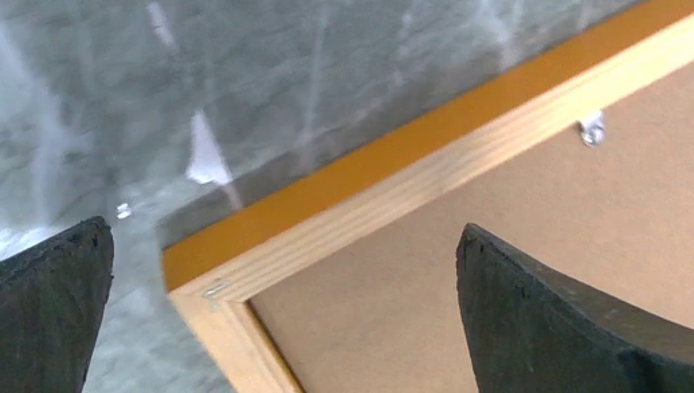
Looking at pixel (x=674, y=307) and pixel (x=313, y=4), the one further back is pixel (x=674, y=307).
Seen from the camera, pixel (x=86, y=51) lies at a depth of 12.9 cm.
Pixel (x=371, y=291) sits 19.1 cm from the camera.
The distance of pixel (x=220, y=86) from pixel (x=86, y=51) is about 3.3 cm.
The z-distance from the camera to pixel (x=220, y=86) is 14.5 cm.
Pixel (x=375, y=16) and pixel (x=596, y=224) sit about 11.8 cm from each other.
From where the picture was taken, pixel (x=375, y=16) is about 15.1 cm away.
The range from the camera to pixel (x=596, y=224) is 21.4 cm.
